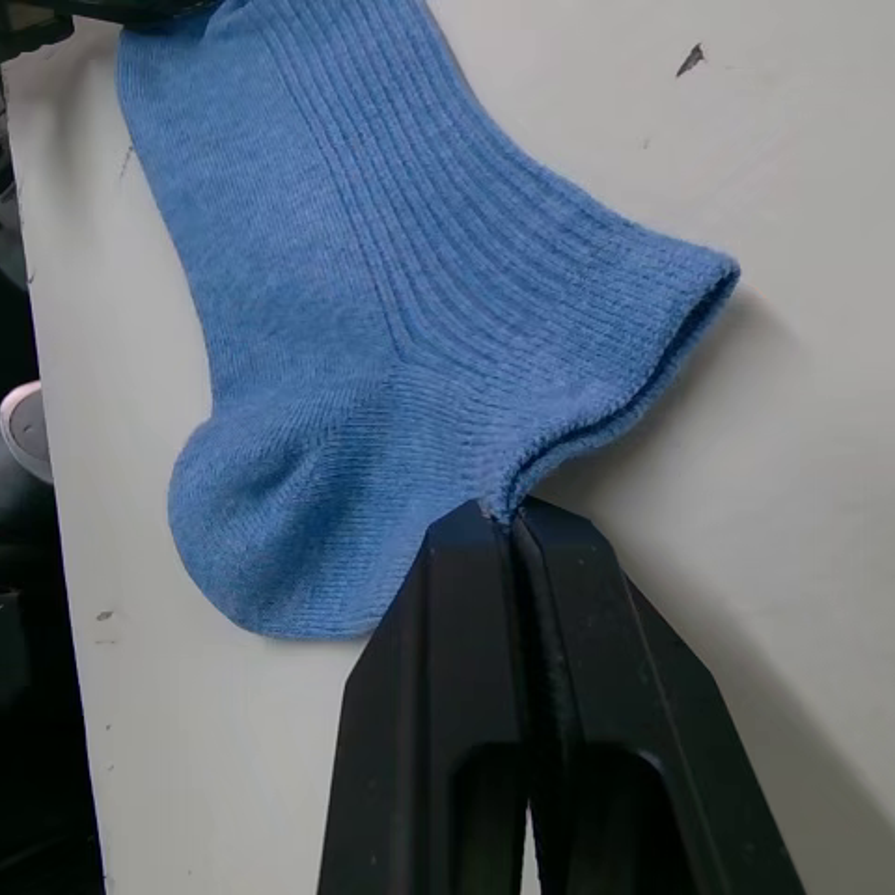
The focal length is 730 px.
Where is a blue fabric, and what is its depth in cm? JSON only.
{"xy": [435, 325], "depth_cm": 12.3}
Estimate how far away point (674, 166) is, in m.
0.12
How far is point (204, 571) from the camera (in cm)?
12.8
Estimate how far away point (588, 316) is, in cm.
10.6
